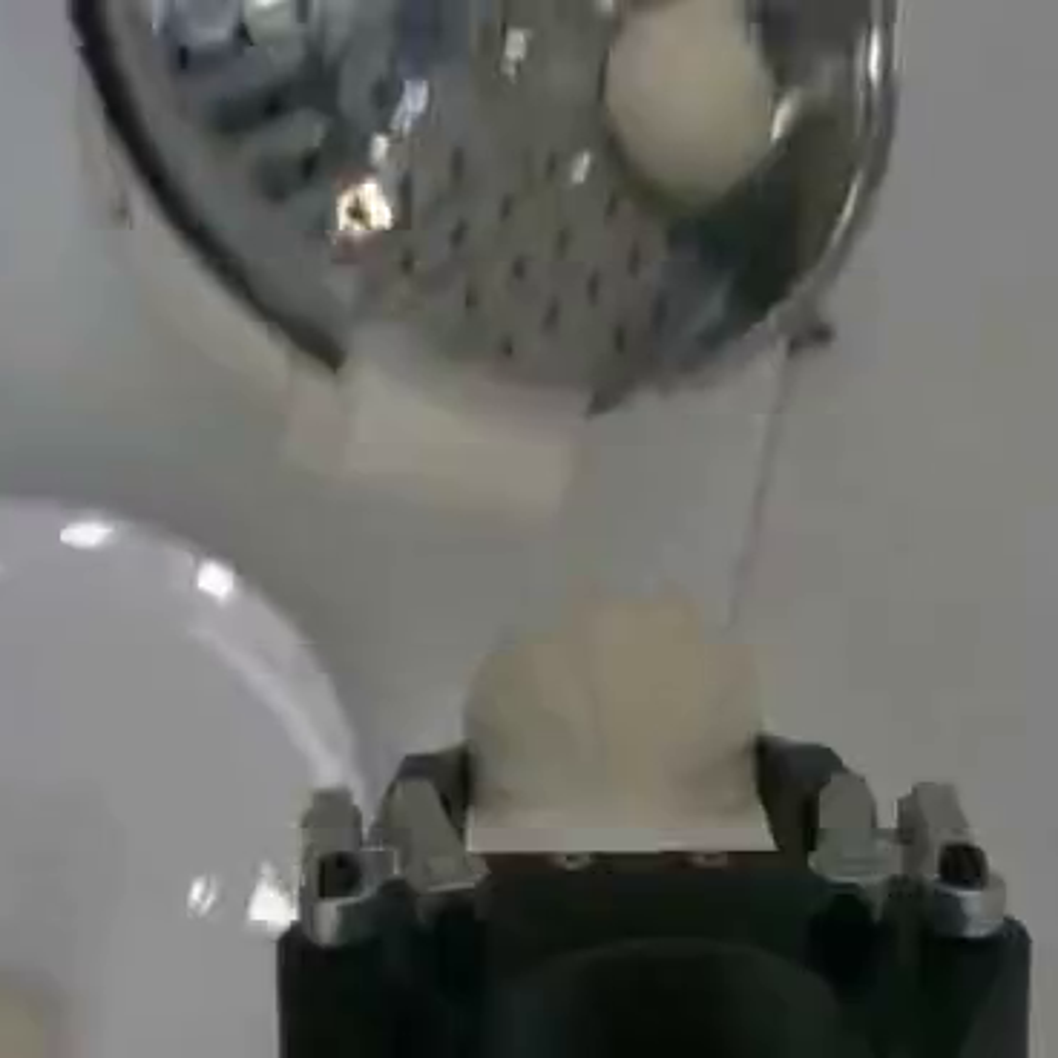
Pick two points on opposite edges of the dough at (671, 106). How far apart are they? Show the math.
Actual span ≈ 6.4 cm
Endpoints: (613, 132), (765, 65)
Span in pixels = √((765 − 613)² + (132 − 65)²) = 166 px
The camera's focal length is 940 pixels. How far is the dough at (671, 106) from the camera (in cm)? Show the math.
Depth = focal length × actual span / span in pixels = 940 × 6.4 / 166 = 36.2 cm
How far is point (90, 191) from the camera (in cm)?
42.5
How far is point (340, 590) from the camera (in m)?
0.478
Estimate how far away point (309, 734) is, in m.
0.446
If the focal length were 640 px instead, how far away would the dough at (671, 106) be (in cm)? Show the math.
Depth = focal length × actual span / span in pixels = 640 × 6.4 / 166 = 24.7 cm
